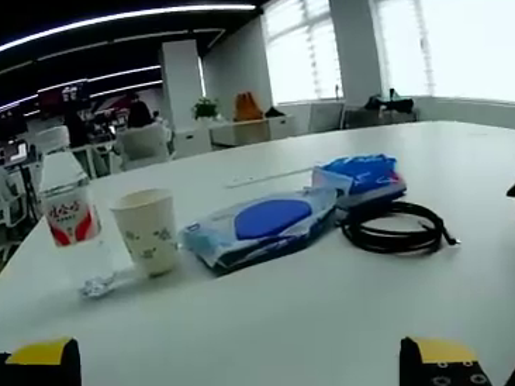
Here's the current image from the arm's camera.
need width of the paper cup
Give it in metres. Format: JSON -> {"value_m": 0.058}
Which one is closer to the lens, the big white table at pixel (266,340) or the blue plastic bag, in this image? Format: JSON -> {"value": "big white table"}
